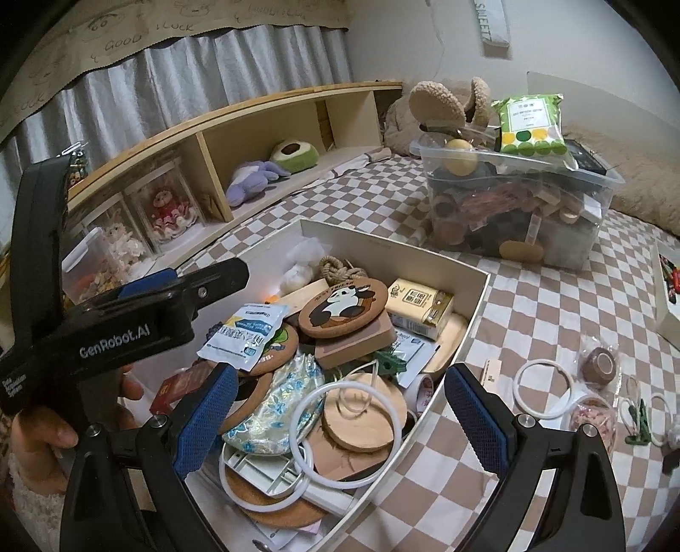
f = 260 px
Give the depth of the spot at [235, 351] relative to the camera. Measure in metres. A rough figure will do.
About 0.22 metres.

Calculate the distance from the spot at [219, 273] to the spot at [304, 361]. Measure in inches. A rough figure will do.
About 5 inches.

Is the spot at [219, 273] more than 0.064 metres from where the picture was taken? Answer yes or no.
Yes.

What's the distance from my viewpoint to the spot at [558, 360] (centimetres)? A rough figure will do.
About 23 centimetres.

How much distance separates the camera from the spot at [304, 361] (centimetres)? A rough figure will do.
About 23 centimetres.

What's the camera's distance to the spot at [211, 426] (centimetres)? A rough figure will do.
About 8 centimetres.

